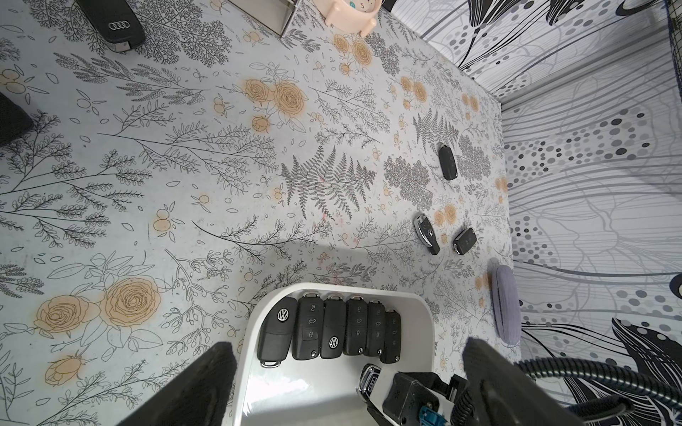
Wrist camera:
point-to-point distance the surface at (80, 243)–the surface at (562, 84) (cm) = 98
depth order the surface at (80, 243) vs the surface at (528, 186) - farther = surface at (528, 186)
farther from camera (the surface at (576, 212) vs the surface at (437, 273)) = surface at (576, 212)
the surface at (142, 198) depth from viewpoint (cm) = 22
